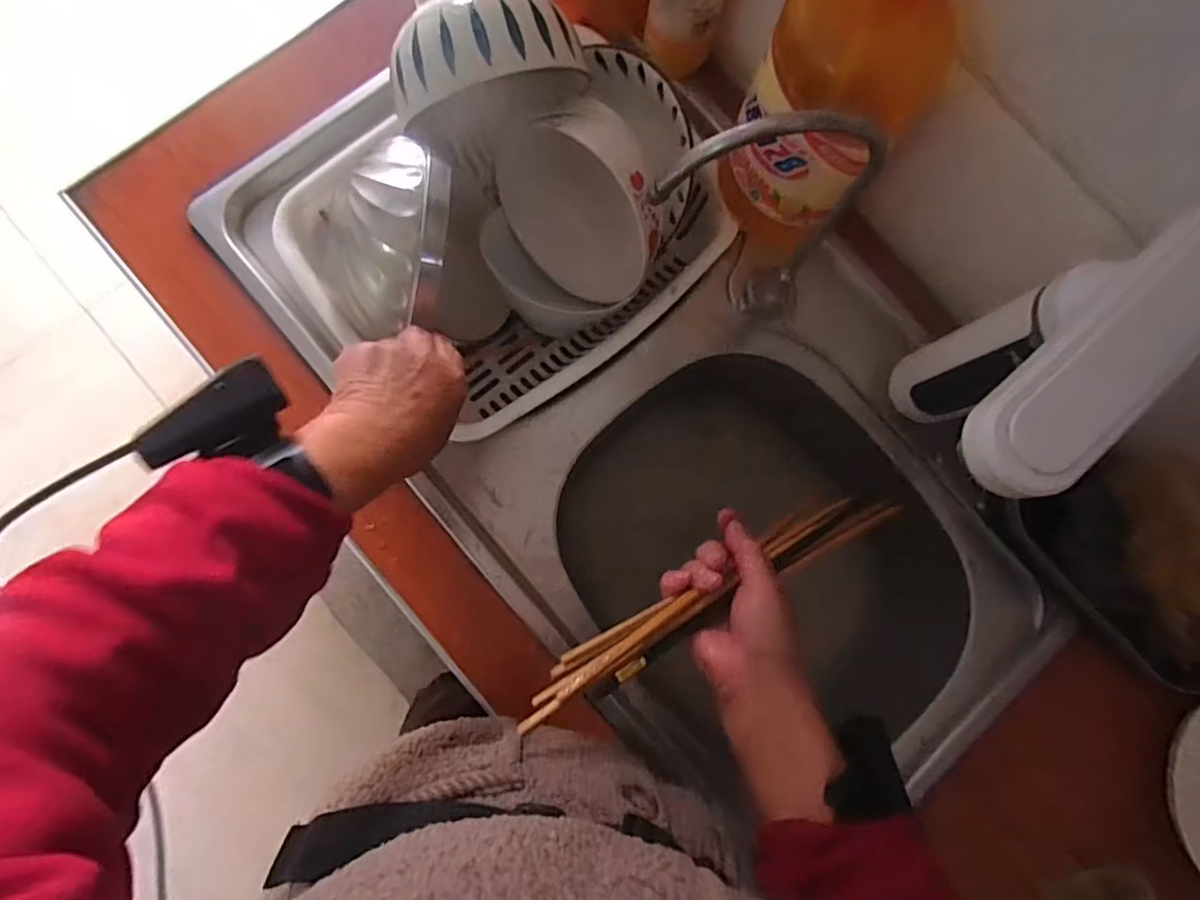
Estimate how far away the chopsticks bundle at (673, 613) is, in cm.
41.3
